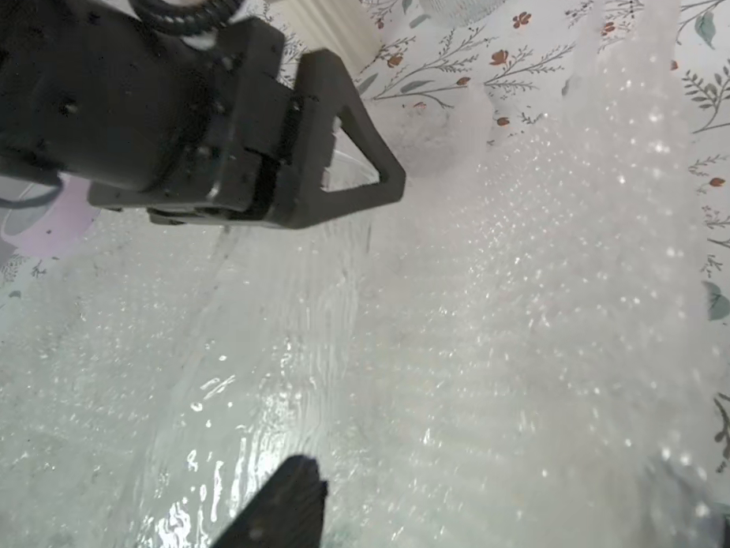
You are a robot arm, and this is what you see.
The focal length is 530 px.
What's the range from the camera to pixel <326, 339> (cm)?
approximately 35 centimetres
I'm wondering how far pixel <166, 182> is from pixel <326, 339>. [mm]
approximately 162 millimetres
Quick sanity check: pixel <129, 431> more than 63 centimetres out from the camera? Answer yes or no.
no
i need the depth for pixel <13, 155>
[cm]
approximately 18 centimetres
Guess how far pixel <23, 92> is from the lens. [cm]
approximately 17 centimetres
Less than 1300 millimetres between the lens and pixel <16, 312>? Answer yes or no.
yes
